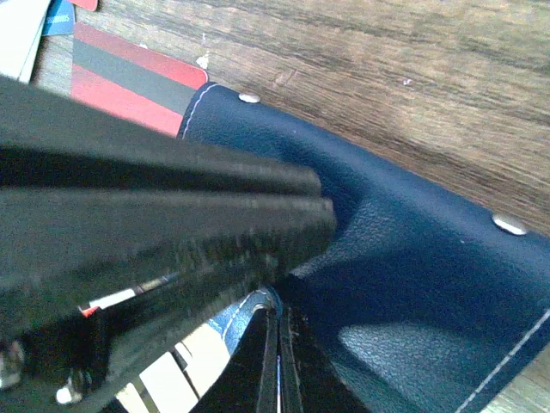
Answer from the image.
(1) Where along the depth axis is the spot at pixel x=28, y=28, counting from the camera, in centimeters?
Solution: The depth at the spot at pixel x=28, y=28 is 16.4 cm.
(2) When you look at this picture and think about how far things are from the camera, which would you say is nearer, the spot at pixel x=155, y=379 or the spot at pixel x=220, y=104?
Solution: Comparing how far the spot at pixel x=155, y=379 and the spot at pixel x=220, y=104 are from the camera, the nearer is the spot at pixel x=220, y=104.
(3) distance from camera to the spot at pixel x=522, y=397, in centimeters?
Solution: The distance between the lens and the spot at pixel x=522, y=397 is 7.7 cm.
